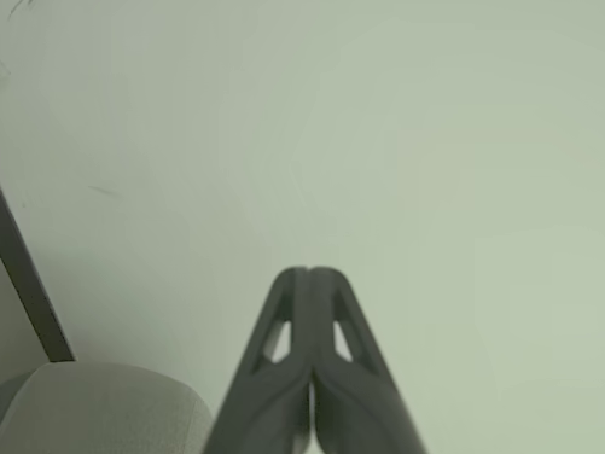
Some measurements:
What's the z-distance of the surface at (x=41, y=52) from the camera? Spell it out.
Sixty-seven centimetres.

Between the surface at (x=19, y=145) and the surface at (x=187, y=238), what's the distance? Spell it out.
Twenty-four centimetres.

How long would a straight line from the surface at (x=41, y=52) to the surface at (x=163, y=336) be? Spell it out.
Forty centimetres.

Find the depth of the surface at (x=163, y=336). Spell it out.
Eighty-four centimetres.

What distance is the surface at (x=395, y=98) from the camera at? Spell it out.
Fifty-nine centimetres.

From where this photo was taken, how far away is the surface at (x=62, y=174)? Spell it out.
Seventy-three centimetres.

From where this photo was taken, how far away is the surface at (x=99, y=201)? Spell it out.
Seventy-four centimetres.

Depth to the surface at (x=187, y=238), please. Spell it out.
Seventy-three centimetres.

